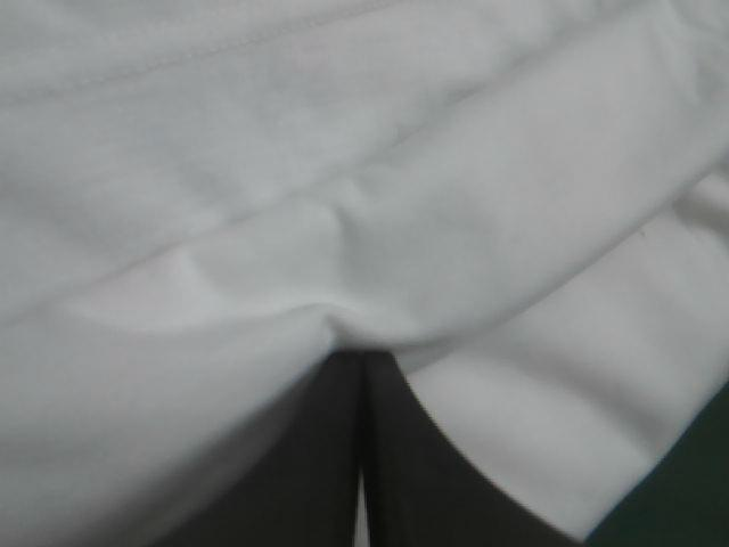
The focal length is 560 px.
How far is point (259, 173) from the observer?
0.121 metres

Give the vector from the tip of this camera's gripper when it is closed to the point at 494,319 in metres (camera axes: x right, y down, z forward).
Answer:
(0.033, -0.013, 0.024)

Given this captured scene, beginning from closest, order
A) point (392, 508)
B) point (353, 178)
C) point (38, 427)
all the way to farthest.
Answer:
1. point (392, 508)
2. point (38, 427)
3. point (353, 178)

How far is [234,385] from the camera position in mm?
106

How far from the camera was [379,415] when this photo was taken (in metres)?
0.090

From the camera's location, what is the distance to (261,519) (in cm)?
6.3

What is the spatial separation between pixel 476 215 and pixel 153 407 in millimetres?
87

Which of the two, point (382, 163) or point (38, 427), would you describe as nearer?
point (38, 427)

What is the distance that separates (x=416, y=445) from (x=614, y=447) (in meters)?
0.104

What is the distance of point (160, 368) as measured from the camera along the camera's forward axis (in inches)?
4.03

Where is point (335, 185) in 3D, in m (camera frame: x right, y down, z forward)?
(-0.006, -0.014, 0.130)

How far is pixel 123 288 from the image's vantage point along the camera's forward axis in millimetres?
105

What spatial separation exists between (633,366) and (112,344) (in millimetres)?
139

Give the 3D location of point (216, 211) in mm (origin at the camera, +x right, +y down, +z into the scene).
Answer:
(-29, -7, 116)

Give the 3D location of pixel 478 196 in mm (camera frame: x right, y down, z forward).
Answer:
(31, -13, 145)

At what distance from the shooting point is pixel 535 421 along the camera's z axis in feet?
0.486

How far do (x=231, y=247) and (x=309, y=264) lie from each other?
17 mm

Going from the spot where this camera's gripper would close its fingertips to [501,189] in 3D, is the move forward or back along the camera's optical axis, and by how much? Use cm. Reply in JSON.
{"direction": "forward", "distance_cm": 2.9}

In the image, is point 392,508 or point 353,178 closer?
point 392,508

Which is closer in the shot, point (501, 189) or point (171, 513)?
point (171, 513)

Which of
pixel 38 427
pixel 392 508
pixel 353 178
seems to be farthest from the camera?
pixel 353 178

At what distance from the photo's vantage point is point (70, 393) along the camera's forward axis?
3.75 inches

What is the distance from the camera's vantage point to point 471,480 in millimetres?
73

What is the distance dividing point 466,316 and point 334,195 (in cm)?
4.4

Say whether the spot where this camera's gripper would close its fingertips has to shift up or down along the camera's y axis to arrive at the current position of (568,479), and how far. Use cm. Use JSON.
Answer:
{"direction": "down", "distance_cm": 3.0}

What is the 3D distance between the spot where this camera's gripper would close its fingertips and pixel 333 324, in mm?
17
